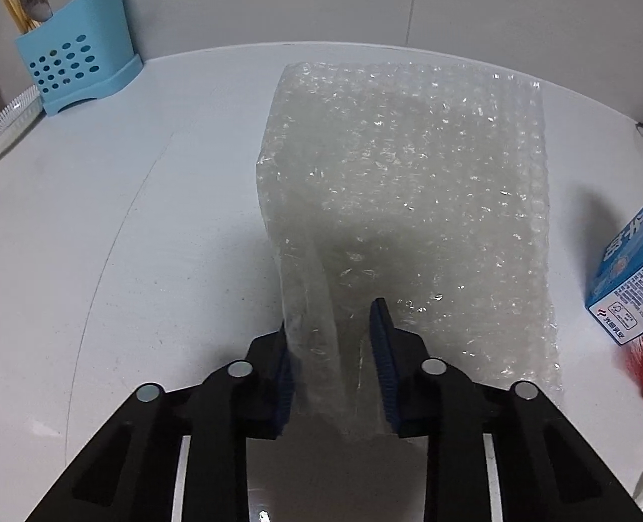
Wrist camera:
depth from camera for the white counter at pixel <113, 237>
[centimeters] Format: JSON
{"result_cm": 16}
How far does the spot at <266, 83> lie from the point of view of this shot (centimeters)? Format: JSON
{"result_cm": 23}
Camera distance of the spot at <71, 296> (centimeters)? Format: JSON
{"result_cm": 14}
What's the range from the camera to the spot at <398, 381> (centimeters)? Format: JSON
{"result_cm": 7}
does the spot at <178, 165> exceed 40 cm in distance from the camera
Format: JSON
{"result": false}
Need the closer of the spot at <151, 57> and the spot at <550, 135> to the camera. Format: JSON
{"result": "spot at <550, 135>"}
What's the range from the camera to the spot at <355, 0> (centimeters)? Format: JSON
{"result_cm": 23}
